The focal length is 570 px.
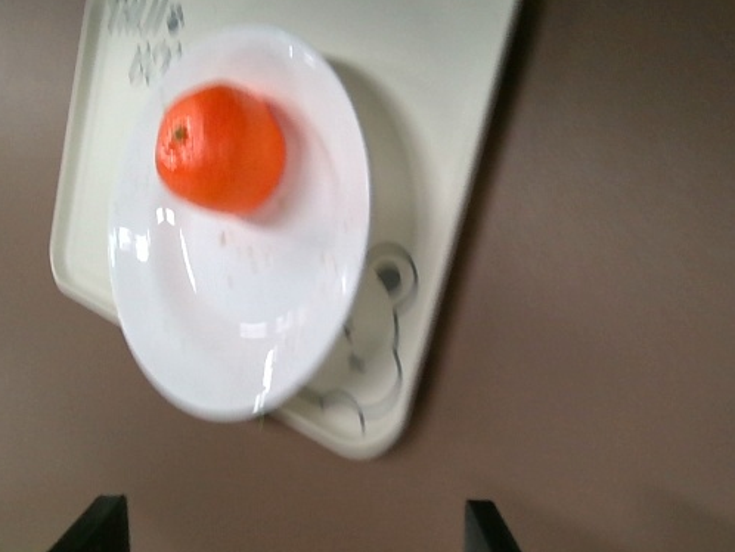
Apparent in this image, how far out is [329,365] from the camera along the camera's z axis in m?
0.313

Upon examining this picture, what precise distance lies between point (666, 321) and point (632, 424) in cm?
4.3

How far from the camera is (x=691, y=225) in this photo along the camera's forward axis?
0.223 meters

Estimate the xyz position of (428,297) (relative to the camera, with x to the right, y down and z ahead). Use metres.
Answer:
(0.029, 0.011, 0.278)

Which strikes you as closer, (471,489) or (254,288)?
(471,489)

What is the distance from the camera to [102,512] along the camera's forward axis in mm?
131

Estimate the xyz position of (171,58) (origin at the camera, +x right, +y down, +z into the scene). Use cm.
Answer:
(-14.3, -15.8, 41.5)

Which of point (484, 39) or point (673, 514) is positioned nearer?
point (673, 514)

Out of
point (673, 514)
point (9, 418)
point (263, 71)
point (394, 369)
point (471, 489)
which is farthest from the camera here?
point (9, 418)

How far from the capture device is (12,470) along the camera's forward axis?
54.3 cm

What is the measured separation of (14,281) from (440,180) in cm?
48.1

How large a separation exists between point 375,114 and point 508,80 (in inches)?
2.86

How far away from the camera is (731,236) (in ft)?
0.707

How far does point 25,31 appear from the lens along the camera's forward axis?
22.00 inches

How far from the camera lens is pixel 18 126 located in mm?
561

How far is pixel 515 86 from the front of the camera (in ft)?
0.875

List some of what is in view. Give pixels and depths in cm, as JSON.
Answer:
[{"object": "orange", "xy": [222, 146], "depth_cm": 29.5}, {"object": "plate", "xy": [245, 319], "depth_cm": 34.4}]

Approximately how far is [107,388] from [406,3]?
36.0 centimetres
